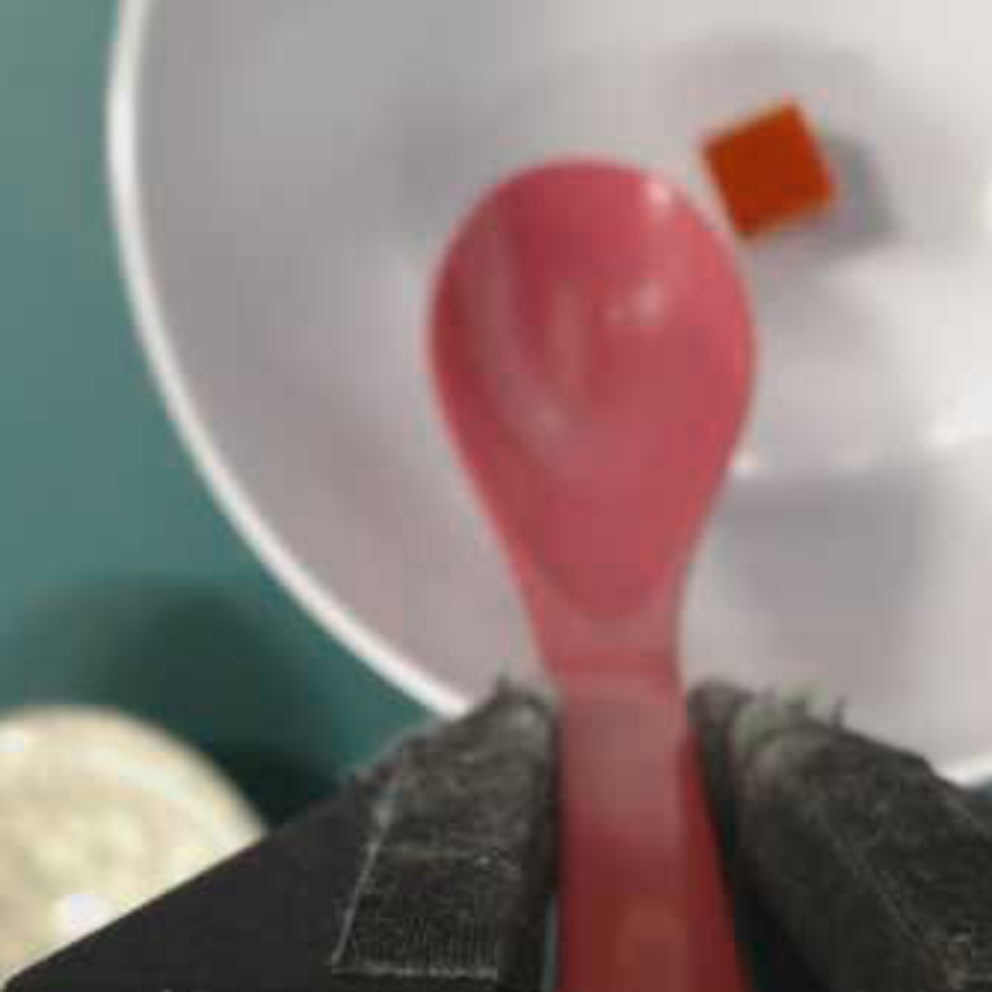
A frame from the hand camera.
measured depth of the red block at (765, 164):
25.6 centimeters
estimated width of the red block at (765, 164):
1.4 centimeters
